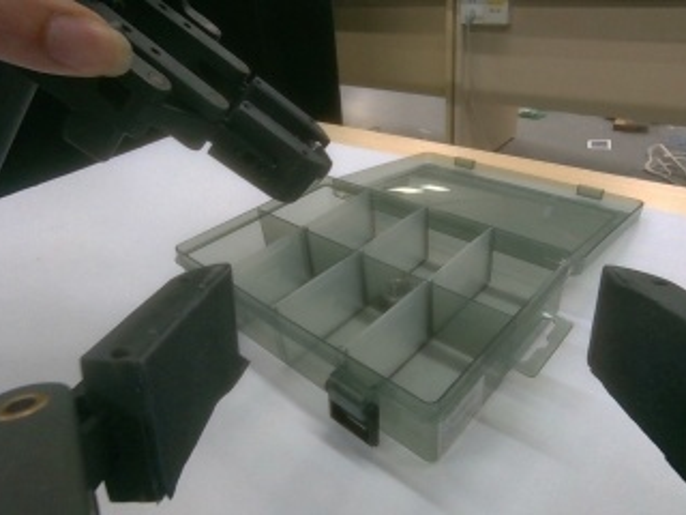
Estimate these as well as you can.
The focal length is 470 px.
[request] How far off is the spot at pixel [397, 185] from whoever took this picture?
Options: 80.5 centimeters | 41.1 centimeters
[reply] 41.1 centimeters
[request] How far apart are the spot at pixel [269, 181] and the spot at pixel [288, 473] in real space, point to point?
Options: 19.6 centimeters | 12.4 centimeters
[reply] 12.4 centimeters
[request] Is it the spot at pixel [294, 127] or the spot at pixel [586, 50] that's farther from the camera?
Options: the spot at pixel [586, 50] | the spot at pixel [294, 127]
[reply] the spot at pixel [586, 50]
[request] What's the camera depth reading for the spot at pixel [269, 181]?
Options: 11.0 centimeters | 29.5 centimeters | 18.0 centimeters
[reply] 18.0 centimeters
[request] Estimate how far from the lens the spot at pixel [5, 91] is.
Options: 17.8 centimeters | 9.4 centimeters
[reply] 17.8 centimeters
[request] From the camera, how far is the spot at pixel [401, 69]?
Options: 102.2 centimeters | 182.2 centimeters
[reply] 182.2 centimeters
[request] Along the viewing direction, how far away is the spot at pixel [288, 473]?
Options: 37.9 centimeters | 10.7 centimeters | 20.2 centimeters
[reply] 20.2 centimeters
